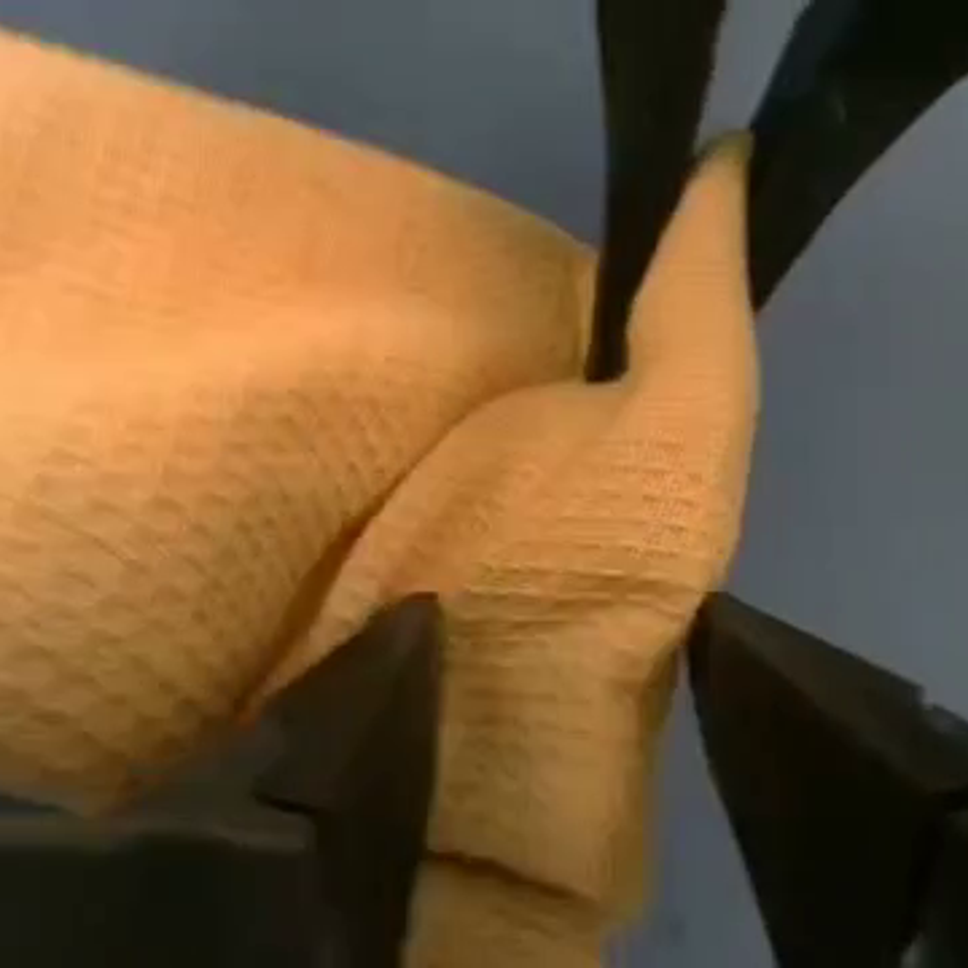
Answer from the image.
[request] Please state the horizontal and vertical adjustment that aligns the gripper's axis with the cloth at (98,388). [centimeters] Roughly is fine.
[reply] Left 6 centimeters, up 3 centimeters.
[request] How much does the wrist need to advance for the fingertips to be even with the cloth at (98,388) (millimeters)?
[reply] Approximately 14 millimeters.
